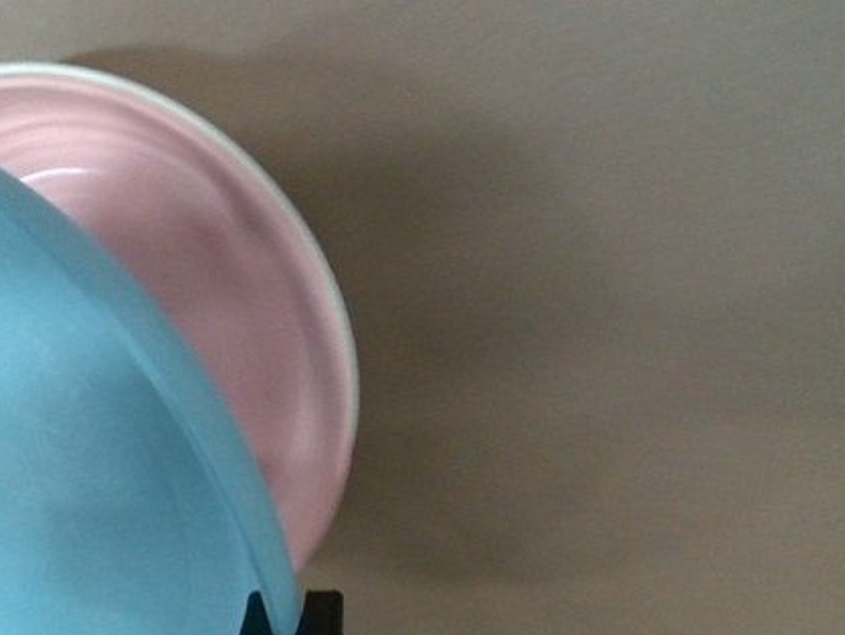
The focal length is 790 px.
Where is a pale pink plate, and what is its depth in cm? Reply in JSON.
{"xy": [144, 174], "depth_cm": 23.5}
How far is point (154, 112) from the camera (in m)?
0.225
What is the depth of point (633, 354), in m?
0.252
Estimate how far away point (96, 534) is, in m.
0.190
